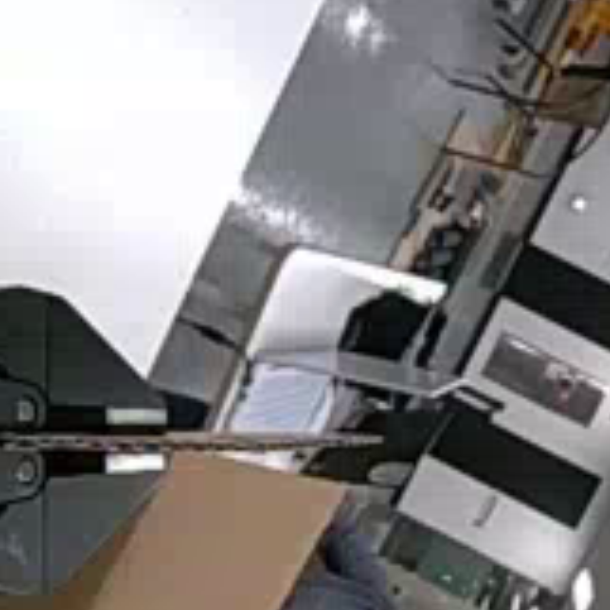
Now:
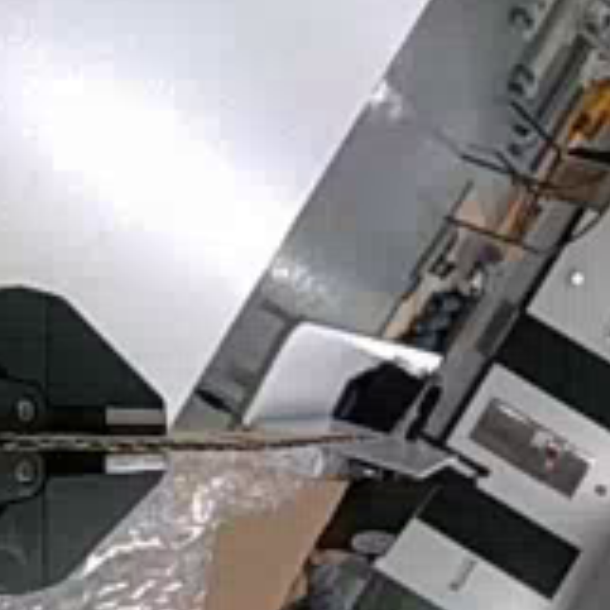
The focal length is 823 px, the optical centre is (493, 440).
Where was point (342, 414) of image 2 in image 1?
[348, 346]
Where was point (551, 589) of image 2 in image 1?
[574, 518]
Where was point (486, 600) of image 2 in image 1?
[511, 534]
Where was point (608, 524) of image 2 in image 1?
out of view
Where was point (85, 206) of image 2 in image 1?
[35, 93]
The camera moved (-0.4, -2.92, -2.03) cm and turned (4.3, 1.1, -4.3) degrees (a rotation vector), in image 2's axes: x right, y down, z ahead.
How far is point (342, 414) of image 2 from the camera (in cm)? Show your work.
Match in image 1: (348, 346)
Lens distortion: small
With the camera's turn undone = (348, 346) rotated by (-4.3, -1.1, 4.3) degrees = (338, 397)
Parallax in y = 397 − 414 = -17 px
Pixels from centre = 397 − 440 = -43 px
Depth = (focal length × move down − pixels from centre × move ahead) / parallax = (823 × (-2.92) − (-43) × (-2.03)) / (-17) = (-2403.16 − 87.29) / (-17) = -2490.45 / (-17) = 146.5 cm
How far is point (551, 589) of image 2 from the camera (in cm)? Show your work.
Match in image 1: (574, 518)
Lens distortion: small
With the camera's turn undone = (574, 518) rotated by (-4.3, -1.1, 4.3) degrees = (550, 586)
Parallax in y = 586 − 589 = -3 px, too small to triangulate
Depth by eye ≈ 1081.7 cm
